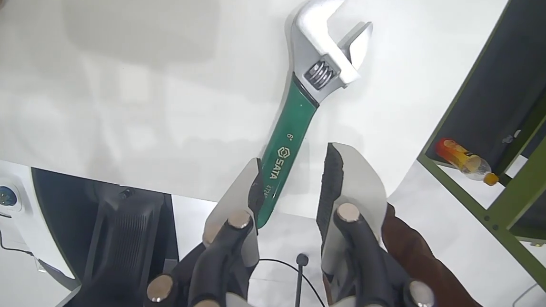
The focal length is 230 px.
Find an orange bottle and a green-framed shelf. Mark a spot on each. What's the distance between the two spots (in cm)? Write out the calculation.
Orange bottle: pixel (467, 161), depth ~ 64.9 cm
Green-framed shelf: pixel (537, 168), depth ~ 39.5 cm
Difference in the image plane ~ 5.2 cm
Depth difference = 64.9 - 39.5 = 25.4 cm
Straight-line distance = sqrt(difference in the image plane**2 + depth difference**2) = sqrt(5.2**2 + 25.4**2) = 25.9 cm
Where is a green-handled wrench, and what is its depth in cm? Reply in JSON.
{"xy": [305, 103], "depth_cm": 12.2}
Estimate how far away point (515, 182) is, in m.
0.429
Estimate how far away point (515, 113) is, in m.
0.693
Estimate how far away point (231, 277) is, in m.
0.071
